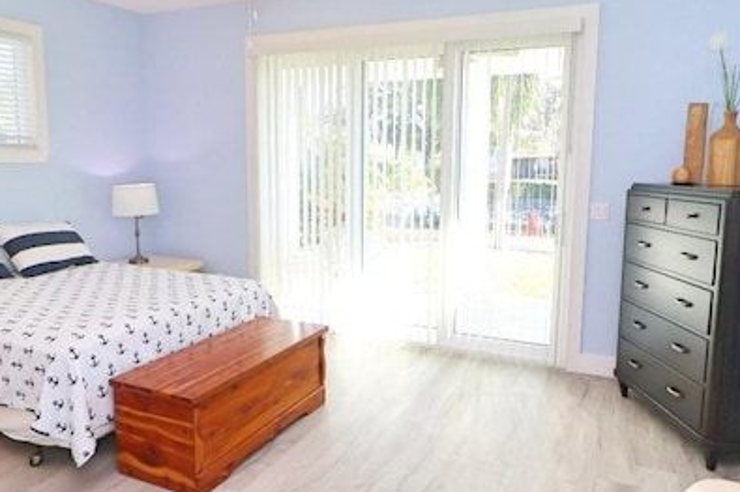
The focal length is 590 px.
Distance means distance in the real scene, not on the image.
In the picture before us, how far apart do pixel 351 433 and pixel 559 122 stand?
7.45 feet

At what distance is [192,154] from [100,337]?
269 cm

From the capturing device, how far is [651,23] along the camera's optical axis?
3.36 m

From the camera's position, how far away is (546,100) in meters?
3.71

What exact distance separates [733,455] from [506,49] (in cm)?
262

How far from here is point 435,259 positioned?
4155mm

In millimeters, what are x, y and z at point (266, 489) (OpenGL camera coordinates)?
(-419, -997, -2390)

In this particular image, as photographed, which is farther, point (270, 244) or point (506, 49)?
point (270, 244)

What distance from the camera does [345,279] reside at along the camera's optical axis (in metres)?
4.48

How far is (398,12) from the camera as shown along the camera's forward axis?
13.2 feet

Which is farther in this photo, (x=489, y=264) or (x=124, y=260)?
(x=124, y=260)

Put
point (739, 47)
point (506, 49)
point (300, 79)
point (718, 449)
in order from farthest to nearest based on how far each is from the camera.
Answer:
point (300, 79) → point (506, 49) → point (739, 47) → point (718, 449)

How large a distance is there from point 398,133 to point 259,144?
114 centimetres

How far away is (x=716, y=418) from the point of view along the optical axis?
2.47 metres

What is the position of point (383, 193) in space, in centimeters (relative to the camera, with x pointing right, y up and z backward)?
(10, 38, -429)

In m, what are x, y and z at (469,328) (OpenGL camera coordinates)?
(0.71, -0.59, -4.14)

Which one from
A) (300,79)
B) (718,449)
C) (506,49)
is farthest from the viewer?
(300,79)

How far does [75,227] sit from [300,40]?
2204 mm

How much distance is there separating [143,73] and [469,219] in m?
3.05

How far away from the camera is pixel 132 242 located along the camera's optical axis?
5.08 m

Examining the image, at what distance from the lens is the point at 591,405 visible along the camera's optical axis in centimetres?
323

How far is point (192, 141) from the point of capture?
4.92 meters

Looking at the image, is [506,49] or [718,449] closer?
[718,449]
